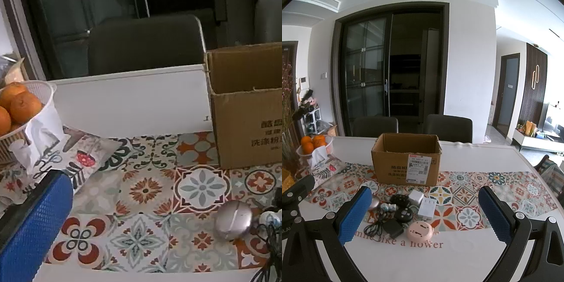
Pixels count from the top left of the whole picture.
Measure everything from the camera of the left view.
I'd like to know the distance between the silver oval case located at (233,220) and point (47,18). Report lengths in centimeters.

Approximately 183.3 centimeters.

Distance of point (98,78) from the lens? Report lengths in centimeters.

Approximately 89.0 centimeters.

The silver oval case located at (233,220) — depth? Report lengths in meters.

Approximately 0.395 meters.

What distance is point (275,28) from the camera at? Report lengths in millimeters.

Approximately 892 millimeters.

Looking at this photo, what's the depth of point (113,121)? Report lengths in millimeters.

Approximately 699 millimeters.

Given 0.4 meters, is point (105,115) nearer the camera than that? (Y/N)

N.

